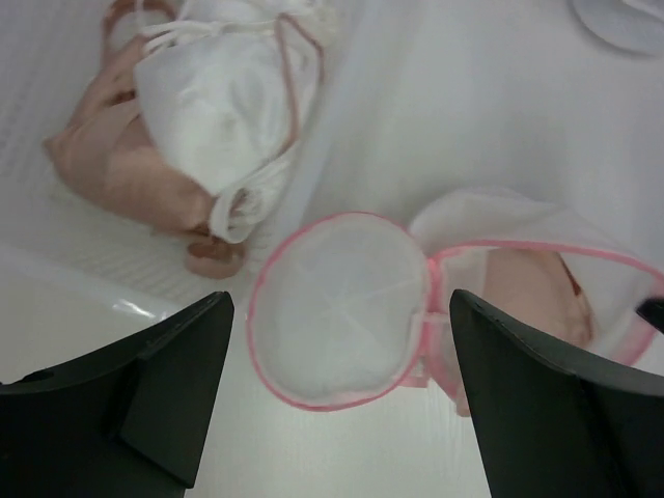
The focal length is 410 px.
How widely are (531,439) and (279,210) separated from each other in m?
0.235

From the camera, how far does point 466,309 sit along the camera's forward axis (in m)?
0.130

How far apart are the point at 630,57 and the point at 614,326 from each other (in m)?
0.320

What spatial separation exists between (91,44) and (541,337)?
0.426m

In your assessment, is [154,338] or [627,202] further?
[627,202]

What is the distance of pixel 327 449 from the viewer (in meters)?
0.371

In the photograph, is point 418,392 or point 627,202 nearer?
point 418,392

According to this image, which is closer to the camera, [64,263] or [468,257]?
[64,263]

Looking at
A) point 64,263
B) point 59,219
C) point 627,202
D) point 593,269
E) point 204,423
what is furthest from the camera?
point 627,202

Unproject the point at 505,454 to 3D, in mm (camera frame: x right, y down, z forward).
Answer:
(42, 51, 100)

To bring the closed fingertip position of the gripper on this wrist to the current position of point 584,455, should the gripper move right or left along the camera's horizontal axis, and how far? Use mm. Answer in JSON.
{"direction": "right", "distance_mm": 40}

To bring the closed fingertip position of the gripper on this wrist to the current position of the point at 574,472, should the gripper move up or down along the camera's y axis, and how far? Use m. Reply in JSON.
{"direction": "down", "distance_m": 0.021}

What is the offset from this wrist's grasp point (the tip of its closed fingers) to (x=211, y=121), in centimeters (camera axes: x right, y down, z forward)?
(-8.9, -10.8, 13.2)

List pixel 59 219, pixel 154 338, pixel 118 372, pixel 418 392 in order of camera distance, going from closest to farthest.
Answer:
1. pixel 118 372
2. pixel 154 338
3. pixel 59 219
4. pixel 418 392

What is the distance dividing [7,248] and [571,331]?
0.403 metres

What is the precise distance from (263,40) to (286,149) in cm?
8.9

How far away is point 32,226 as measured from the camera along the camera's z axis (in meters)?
0.306

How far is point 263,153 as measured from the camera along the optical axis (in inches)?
11.73

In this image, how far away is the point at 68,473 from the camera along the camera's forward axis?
0.066 meters

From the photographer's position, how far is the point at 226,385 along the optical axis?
36.6 cm

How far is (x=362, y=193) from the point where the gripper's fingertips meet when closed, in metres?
0.255

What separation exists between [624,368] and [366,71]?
382 millimetres

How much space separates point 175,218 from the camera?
13.02 inches

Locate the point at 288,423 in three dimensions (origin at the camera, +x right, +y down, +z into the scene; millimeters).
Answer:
(-44, 159, 369)

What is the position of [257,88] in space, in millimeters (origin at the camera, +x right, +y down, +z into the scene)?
(-58, -117, 295)

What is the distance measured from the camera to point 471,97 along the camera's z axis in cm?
41.1

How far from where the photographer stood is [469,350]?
0.128 metres
